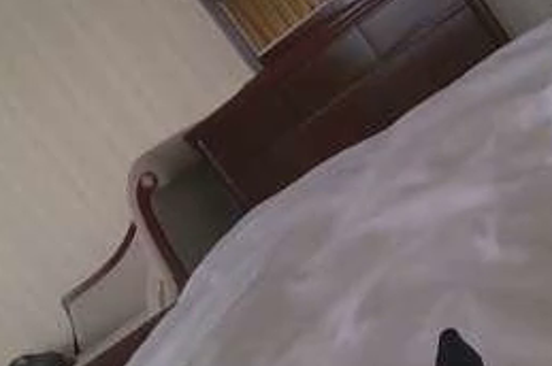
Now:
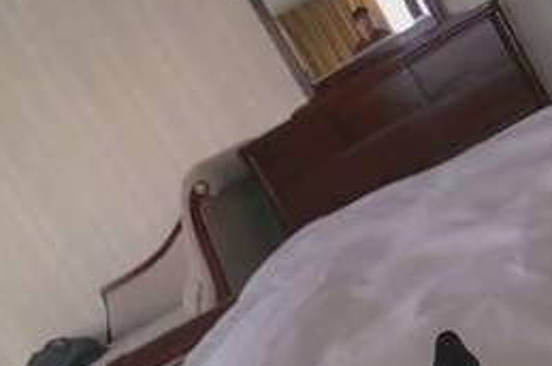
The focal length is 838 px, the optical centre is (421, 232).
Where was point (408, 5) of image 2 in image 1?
out of view
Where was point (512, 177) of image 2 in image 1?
[474, 123]
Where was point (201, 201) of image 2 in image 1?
[150, 194]
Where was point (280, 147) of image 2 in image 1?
[228, 128]
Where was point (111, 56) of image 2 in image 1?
[39, 49]
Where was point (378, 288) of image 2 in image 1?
[317, 281]
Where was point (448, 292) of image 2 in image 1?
[399, 284]
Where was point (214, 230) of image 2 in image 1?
[168, 225]
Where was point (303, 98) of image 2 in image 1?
[250, 73]
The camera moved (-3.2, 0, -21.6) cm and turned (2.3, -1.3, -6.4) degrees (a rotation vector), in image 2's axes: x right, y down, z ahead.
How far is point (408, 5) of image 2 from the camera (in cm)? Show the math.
In image 1: out of view, so can't triangulate
Estimated depth: about 348.3 cm
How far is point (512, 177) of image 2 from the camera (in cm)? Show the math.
In image 1: (474, 123)
Lens distortion: small
Without the rotation = (474, 123) rotated by (-2.3, 1.3, 6.4) degrees = (503, 164)
Disparity in y = 164 - 177 = -13 px
Pixels from centre = 164 - 232 = -68 px
Depth = (focal length * move down - pixels from centre * move ahead) / disparity = (838 * 0 - (-68) * (-21.6)) / (-13) = (0 - 1468.8) / (-13) = -1468.8 / (-13) = 113.0 cm
